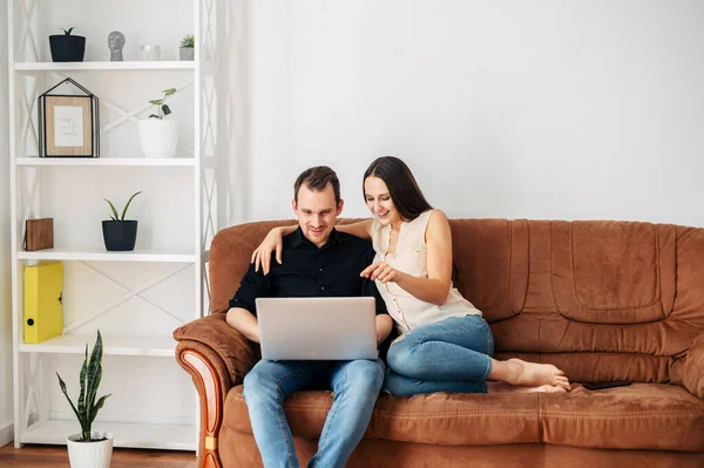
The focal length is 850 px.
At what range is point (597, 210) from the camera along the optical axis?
361 centimetres

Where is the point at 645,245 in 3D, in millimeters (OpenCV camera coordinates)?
(1101, 44, 3195)

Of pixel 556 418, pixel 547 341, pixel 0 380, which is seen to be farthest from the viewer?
pixel 0 380

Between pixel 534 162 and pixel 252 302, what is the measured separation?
1387 millimetres

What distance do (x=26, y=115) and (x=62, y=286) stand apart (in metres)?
0.79

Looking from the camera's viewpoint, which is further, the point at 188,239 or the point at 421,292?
the point at 188,239

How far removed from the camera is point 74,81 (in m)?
3.84

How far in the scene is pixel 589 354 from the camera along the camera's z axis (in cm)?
315

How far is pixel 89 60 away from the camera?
3.88 metres

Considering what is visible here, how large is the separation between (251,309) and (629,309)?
1.39m

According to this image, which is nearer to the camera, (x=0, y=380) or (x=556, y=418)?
(x=556, y=418)

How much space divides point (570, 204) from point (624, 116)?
0.43 meters

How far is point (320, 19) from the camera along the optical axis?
3736mm

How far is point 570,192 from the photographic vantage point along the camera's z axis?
11.9 feet

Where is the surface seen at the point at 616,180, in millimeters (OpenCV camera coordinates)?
(1113, -227, 3588)

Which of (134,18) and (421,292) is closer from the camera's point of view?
(421,292)

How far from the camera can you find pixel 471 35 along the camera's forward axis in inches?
143

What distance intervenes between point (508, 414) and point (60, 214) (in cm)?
235

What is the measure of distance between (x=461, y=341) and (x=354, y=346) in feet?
1.46

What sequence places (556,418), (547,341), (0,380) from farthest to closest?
1. (0,380)
2. (547,341)
3. (556,418)

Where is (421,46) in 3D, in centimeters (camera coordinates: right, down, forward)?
(30, -81, 367)

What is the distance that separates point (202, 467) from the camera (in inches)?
111

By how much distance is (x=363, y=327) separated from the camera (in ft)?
8.48
